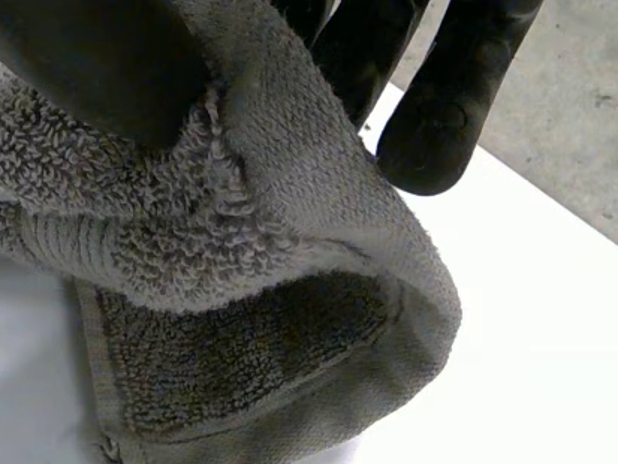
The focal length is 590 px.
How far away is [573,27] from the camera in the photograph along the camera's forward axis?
1.956 feet

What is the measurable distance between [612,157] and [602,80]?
0.260 ft

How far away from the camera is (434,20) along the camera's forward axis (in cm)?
63.2

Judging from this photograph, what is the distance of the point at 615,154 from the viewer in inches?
24.56

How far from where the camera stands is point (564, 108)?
624mm

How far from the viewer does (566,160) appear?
2.102 feet

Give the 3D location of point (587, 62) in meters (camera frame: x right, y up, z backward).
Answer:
(0.271, 0.168, -0.603)

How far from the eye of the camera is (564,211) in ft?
2.096

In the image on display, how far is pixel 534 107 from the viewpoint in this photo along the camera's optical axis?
63.3cm

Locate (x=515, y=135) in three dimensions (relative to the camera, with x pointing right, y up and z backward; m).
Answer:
(0.216, 0.103, -0.648)

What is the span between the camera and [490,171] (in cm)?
61.5

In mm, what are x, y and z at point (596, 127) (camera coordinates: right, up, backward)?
(286, 105, -621)

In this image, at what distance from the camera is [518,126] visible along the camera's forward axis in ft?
2.112
